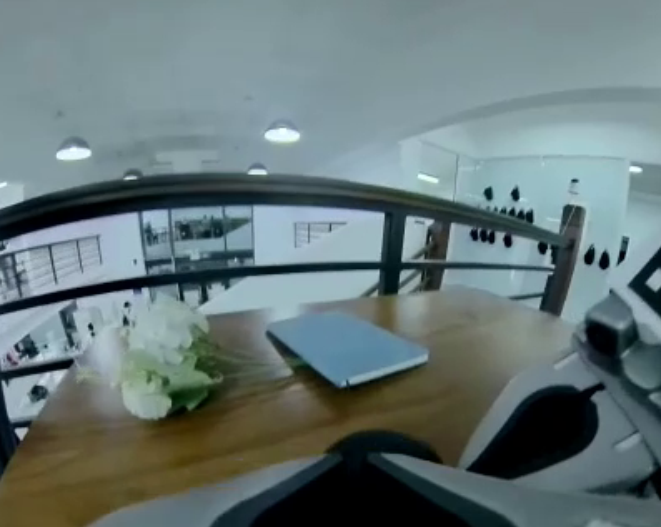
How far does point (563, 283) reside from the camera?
1327 mm

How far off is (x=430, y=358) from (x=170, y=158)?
6.006 meters

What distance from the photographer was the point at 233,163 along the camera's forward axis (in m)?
5.355

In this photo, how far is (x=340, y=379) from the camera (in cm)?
22.1

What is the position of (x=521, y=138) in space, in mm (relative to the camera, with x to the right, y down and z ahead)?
(2739, -2033, 3151)

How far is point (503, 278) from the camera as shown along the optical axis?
3.380 m

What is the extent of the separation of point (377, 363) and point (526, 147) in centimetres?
448.0

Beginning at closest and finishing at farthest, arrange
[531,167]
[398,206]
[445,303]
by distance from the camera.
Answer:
[445,303]
[398,206]
[531,167]

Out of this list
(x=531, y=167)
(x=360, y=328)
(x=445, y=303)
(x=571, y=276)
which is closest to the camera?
(x=360, y=328)

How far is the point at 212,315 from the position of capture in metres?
0.450

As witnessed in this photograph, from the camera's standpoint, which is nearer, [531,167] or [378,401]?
[378,401]

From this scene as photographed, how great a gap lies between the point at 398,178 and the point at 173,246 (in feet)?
14.697

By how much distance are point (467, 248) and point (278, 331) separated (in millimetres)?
4364

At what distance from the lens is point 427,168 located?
3.872m

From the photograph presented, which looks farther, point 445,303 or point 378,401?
point 445,303

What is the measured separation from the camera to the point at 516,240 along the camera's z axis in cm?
336.7

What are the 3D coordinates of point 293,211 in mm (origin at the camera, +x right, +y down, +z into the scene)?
(-771, -1102, 5452)

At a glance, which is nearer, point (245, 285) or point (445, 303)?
point (445, 303)

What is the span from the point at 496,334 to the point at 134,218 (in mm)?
6393

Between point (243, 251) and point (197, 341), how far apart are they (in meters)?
5.337

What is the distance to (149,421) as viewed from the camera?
17.4 cm

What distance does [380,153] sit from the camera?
12.515ft

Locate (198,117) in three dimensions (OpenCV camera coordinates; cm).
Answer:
(-225.0, -262.5, 408.2)
